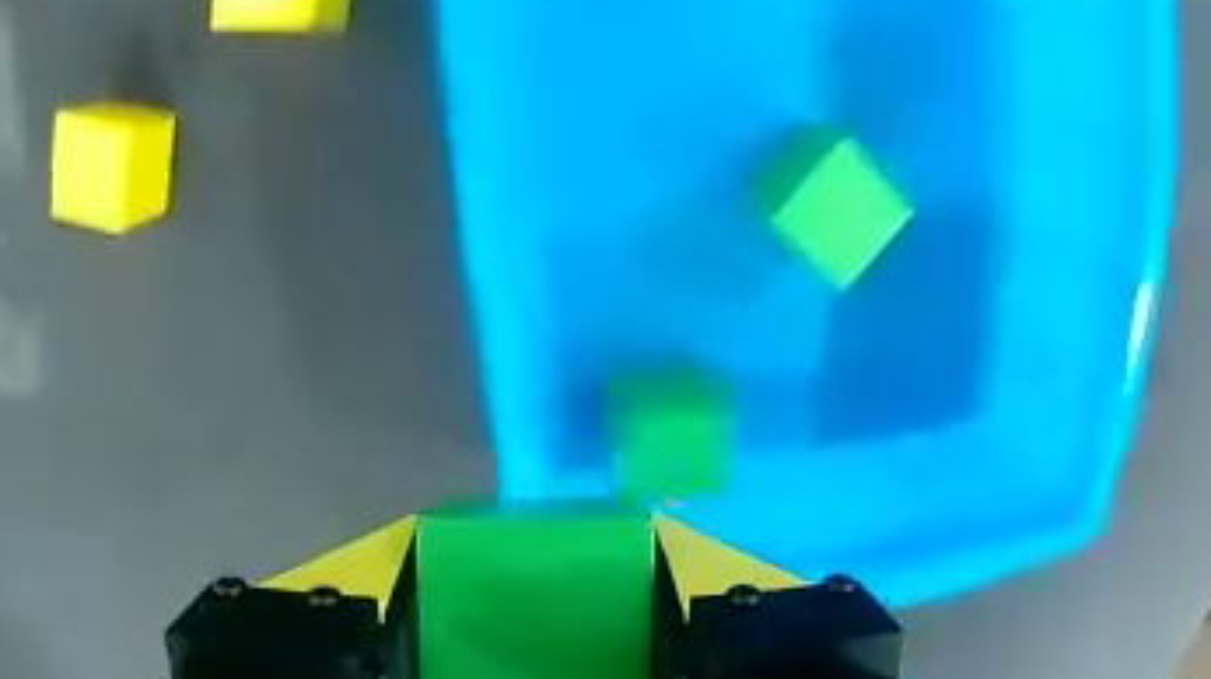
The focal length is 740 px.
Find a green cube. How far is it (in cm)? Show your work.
Position in the image: (673, 414)
Edges: (613, 442), (731, 429)
Span in pixels = sqrt((731 - 613)^2 + (442 - 429)^2) = 119 px
Physical span ≈ 3.3 cm
Depth = focal length * physical span / span in pixels = 740 * 3.3 / 119 = 20.5 cm
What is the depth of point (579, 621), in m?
0.10
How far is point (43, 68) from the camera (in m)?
0.21
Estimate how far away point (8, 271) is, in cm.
23.0
